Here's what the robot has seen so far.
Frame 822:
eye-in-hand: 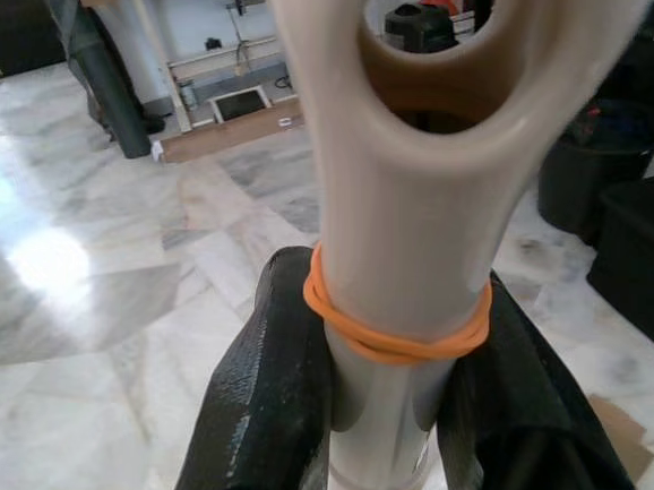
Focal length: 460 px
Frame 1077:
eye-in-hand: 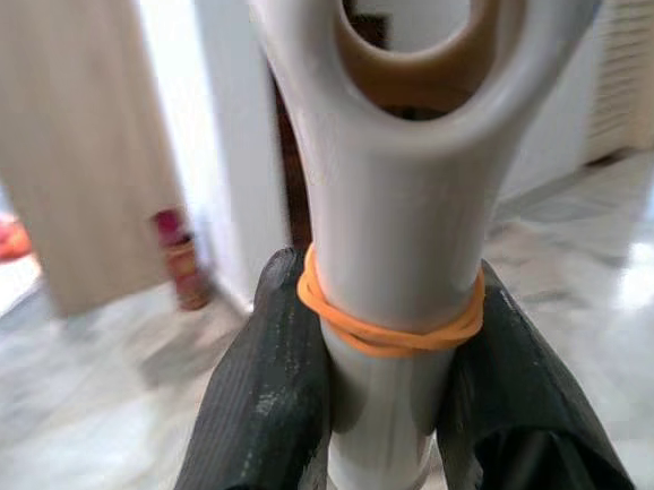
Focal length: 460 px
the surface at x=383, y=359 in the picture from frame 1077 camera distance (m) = 0.06
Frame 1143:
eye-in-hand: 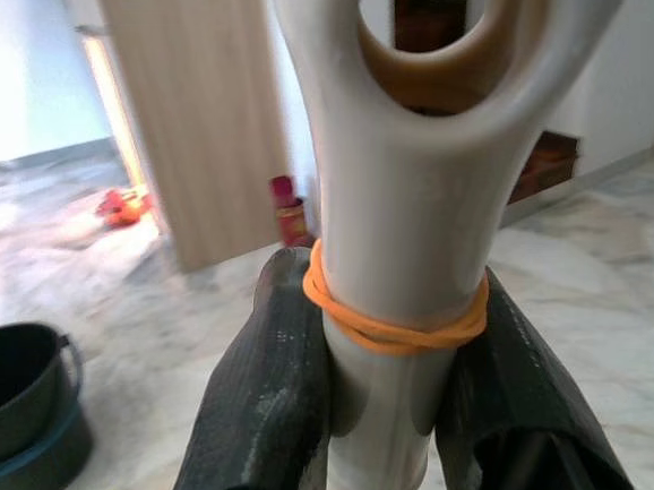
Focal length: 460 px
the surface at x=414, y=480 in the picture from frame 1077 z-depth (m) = 0.10
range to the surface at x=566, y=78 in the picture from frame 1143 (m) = 0.07
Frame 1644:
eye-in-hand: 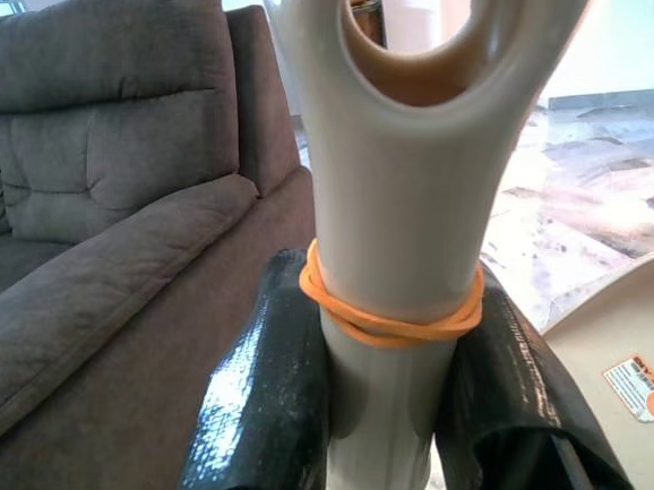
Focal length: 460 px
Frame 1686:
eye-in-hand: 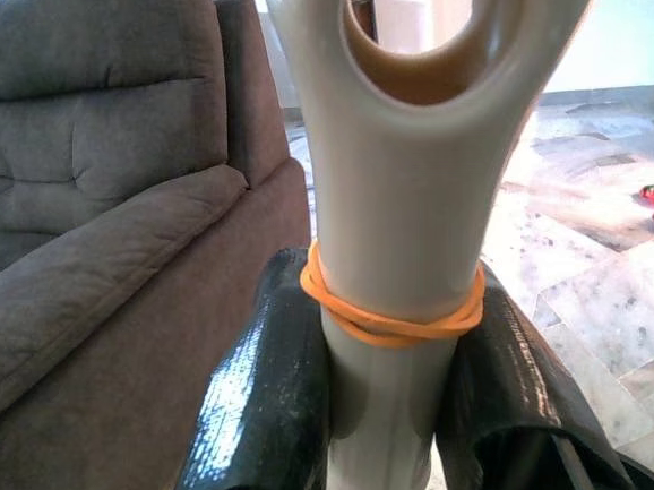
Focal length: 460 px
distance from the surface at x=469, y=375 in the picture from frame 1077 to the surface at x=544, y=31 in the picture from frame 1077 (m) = 0.05
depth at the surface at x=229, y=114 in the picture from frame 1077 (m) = 1.02
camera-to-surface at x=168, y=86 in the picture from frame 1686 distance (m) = 0.89
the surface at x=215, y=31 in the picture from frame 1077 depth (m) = 0.95
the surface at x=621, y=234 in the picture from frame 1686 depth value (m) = 1.38
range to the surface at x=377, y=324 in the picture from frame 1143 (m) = 0.06
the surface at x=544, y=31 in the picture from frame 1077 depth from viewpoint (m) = 0.05
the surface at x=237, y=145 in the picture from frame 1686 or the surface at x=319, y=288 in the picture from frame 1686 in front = surface at x=319, y=288 in the picture from frame 1686
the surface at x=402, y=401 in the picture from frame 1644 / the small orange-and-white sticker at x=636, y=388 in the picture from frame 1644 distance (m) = 0.62
